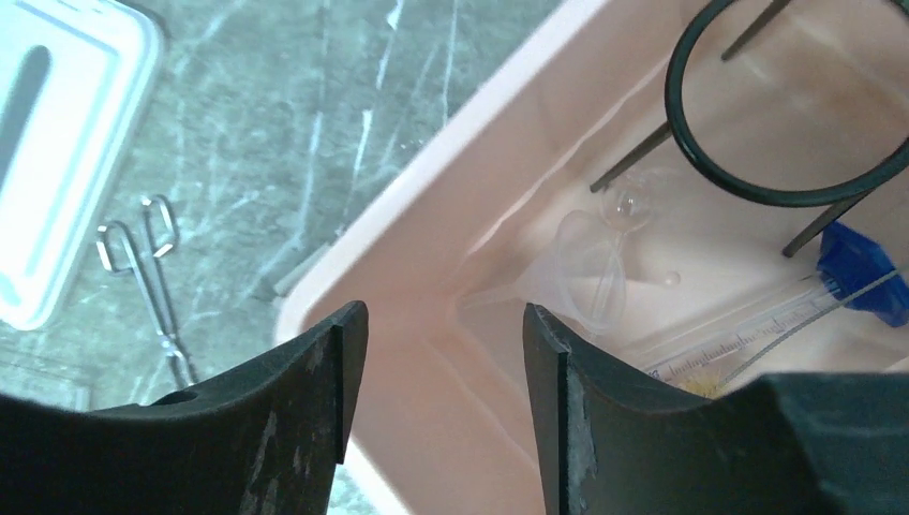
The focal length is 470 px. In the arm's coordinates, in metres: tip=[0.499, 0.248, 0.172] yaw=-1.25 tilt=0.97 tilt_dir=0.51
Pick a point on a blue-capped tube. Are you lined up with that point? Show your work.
Blue-capped tube: at (859, 285)
Going straight down, the gripper lands at: (518, 302)
Gap right in the picture ≈ 0.168 m
Gap up in the picture ≈ 0.010 m
Picture right, in the arm's axes = (cos(yaw), sin(yaw)) = (cos(-1.25), sin(-1.25)) = (0.315, -0.949)
Picture up, in the arm's axes = (-sin(yaw), cos(yaw)) = (0.949, 0.315)
Move = gap right × picture right + gap up × picture up = 0.168 × (0.315, -0.949) + 0.010 × (0.949, 0.315) = (0.062, -0.156) m
Target = tip + move = (0.499, 0.248) + (0.062, -0.156) = (0.561, 0.092) m
Distance to move = √(0.062² + (-0.156)²) = 0.168 m
Lined up (within 0.02 m)? 0.168 ≥ 0.02, so no
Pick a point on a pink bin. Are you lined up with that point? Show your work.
Pink bin: at (516, 182)
Going straight down, the gripper lands at: (518, 302)
Gap right in the picture ≈ 0.010 m
Gap up in the picture ≈ 0.060 m
Picture right, in the arm's axes = (cos(yaw), sin(yaw)) = (cos(-1.25), sin(-1.25)) = (0.315, -0.949)
Picture up, in the arm's axes = (-sin(yaw), cos(yaw)) = (0.949, 0.315)
Move = gap right × picture right + gap up × picture up = 0.010 × (0.315, -0.949) + 0.060 × (0.949, 0.315) = (0.060, 0.009) m
Target = tip + move = (0.499, 0.248) + (0.060, 0.009) = (0.559, 0.257) m
Distance to move = √(0.060² + 0.009²) = 0.061 m
Lined up (within 0.02 m)? 0.061 ≥ 0.02, so no
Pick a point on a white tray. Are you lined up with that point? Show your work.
White tray: at (55, 140)
Going straight down, the gripper lands at: (518, 302)
Gap right in the picture ≈ -0.396 m
Gap up in the picture ≈ 0.136 m
Picture right, in the arm's axes = (cos(yaw), sin(yaw)) = (cos(-1.25), sin(-1.25)) = (0.315, -0.949)
Picture up, in the arm's axes = (-sin(yaw), cos(yaw)) = (0.949, 0.315)
Move = gap right × picture right + gap up × picture up = -0.396 × (0.315, -0.949) + 0.136 × (0.949, 0.315) = (0.004, 0.419) m
Target = tip + move = (0.499, 0.248) + (0.004, 0.419) = (0.503, 0.667) m
Distance to move = √(0.004² + 0.419²) = 0.419 m
Lined up (within 0.02 m)? 0.419 ≥ 0.02, so no
